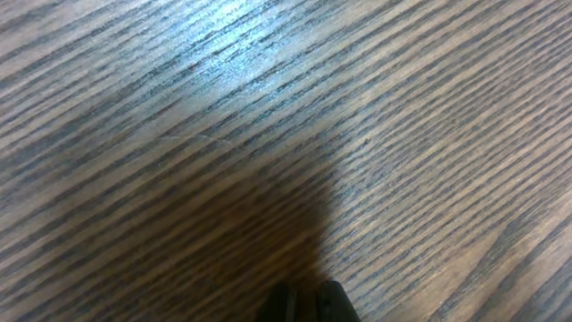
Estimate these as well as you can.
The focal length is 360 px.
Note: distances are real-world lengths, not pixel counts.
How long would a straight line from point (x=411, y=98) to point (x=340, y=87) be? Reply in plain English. ~2.0 cm
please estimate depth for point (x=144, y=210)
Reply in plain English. Roughly 8.9 cm from the viewpoint.
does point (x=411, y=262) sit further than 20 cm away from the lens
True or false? False.
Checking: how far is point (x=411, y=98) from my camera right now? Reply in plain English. Estimated at 9.7 cm.
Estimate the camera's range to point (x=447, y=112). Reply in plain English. Somewhere near 9.9 cm.
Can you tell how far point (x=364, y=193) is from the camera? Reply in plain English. It's 9.7 cm away.
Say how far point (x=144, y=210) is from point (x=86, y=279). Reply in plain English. Approximately 2.2 cm.
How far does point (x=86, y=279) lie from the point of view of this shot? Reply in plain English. Looks like 8.8 cm.
